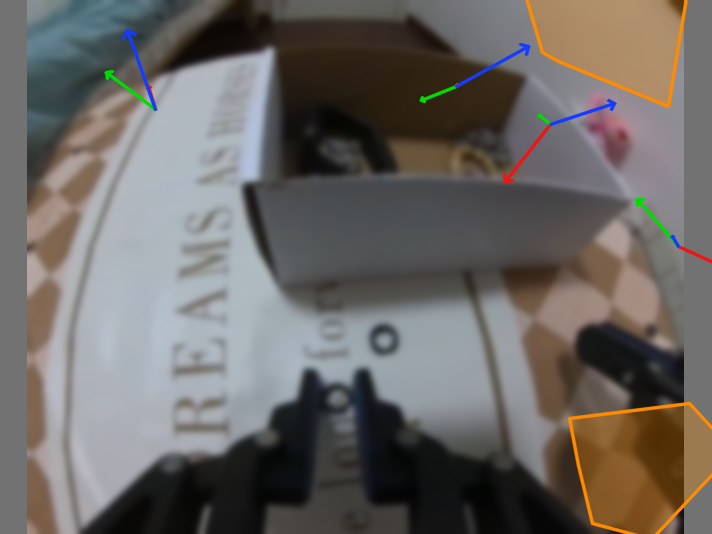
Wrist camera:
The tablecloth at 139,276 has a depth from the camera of fourteen centimetres.
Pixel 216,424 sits eleven centimetres from the camera.
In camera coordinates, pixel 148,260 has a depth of fourteen centimetres.
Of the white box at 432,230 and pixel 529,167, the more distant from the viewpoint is pixel 529,167.
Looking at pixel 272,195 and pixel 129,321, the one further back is pixel 129,321.
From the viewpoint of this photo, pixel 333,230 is eleven centimetres away.
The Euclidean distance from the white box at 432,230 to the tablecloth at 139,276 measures fifteen centimetres.
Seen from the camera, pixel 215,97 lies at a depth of twenty-three centimetres.
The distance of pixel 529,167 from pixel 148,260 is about twenty-five centimetres.
